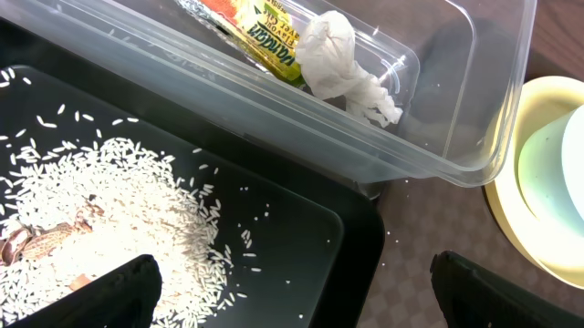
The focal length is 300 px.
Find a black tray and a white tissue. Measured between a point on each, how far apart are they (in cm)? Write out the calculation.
Black tray: at (321, 213), depth ≈ 21.5 cm
White tissue: at (335, 76), depth ≈ 18.8 cm
Difference across the image ≈ 9.2 cm
Depth difference = 21.5 - 18.8 = 2.7 cm
Straight-line distance = sqrt(difference across the image^2 + depth difference^2) = sqrt(9.2^2 + 2.7^2) = 9.6 cm
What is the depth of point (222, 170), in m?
0.21
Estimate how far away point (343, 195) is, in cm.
20.0
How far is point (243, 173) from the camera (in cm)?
20.8
